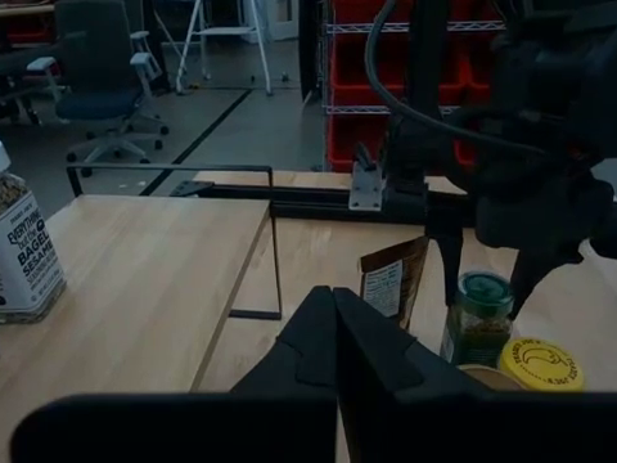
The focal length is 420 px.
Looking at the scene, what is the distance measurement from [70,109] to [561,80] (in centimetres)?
303.5

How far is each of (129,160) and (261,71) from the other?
257.8cm

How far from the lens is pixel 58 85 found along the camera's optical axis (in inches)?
120.25

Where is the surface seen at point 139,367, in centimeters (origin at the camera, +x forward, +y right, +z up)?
(22.5, -9.3, -7.5)

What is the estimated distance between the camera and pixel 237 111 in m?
4.040

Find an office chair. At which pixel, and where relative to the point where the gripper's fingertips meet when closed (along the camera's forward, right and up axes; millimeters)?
(109, 77), offset (2737, -1389, 1087)

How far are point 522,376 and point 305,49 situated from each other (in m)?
4.437

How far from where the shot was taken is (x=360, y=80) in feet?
6.165

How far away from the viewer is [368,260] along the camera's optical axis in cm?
35.2

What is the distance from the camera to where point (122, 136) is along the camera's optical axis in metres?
3.187

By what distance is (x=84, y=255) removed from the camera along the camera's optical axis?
319 millimetres

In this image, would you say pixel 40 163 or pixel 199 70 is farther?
pixel 199 70

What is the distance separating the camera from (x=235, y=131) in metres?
3.504

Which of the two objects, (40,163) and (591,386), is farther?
(40,163)

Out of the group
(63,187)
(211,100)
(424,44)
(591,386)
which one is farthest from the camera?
(211,100)

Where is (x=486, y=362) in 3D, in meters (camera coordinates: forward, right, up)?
(0.364, 0.155, -0.114)

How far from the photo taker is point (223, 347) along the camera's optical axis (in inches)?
16.85

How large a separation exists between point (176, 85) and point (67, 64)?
1901mm
